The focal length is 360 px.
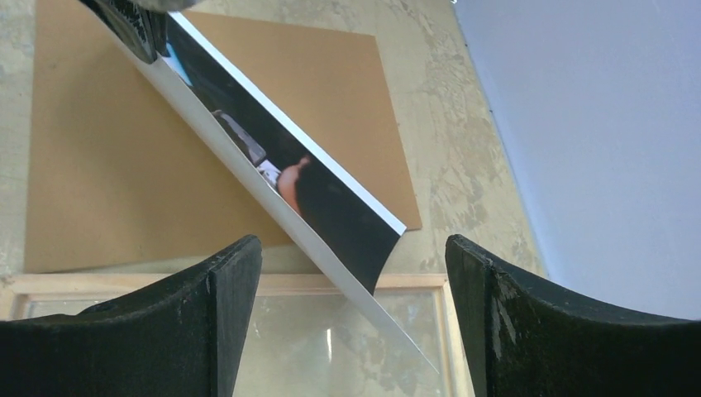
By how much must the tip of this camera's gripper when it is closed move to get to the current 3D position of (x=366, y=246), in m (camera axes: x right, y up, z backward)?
(0.013, -0.034, -0.279)

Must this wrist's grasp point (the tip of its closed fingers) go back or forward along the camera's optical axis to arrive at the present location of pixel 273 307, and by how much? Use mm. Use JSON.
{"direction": "forward", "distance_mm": 221}

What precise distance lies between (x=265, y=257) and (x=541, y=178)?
432 millimetres

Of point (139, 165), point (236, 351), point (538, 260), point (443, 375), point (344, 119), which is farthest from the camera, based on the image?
point (538, 260)

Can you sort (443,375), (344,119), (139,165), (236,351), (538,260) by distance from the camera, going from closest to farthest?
(236,351) → (139,165) → (443,375) → (344,119) → (538,260)

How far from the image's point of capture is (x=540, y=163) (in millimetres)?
556

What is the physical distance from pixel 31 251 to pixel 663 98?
0.662 m

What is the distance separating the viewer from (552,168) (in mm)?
538

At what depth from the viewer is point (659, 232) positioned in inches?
16.65

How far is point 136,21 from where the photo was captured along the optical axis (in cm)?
14.8

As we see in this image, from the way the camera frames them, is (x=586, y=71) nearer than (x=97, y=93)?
No

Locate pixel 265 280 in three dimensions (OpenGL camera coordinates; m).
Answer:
(-0.096, -0.079, -0.375)

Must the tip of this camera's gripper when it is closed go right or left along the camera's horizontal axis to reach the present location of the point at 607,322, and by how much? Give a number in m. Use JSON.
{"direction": "right", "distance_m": 0.041}

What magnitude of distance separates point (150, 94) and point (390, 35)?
362 mm

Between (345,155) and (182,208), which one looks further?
(345,155)

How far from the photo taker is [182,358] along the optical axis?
82 millimetres

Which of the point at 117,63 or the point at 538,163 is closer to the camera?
the point at 117,63

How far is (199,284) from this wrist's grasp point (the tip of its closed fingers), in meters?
0.070

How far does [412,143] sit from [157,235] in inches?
13.37

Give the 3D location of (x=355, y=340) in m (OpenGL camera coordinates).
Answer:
(-0.003, -0.149, -0.393)

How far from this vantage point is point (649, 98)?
0.421 m

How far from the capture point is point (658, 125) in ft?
1.363

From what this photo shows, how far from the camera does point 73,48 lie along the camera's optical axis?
0.372 meters

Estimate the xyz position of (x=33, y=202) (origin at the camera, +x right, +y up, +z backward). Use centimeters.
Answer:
(-29.0, 0.2, -31.7)

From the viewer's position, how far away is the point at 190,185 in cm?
37.4

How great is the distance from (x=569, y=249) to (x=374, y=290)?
31.5cm

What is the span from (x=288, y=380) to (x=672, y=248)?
1.496 feet
